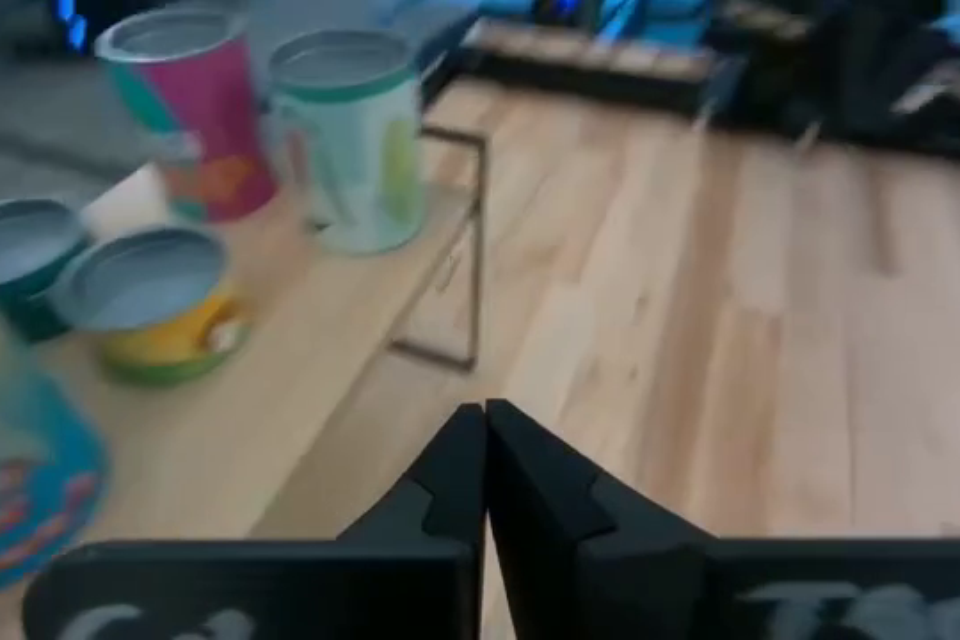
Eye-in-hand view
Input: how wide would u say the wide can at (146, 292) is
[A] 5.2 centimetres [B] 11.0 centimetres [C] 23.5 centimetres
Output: A
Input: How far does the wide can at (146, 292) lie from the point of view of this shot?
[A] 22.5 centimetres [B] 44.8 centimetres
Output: A
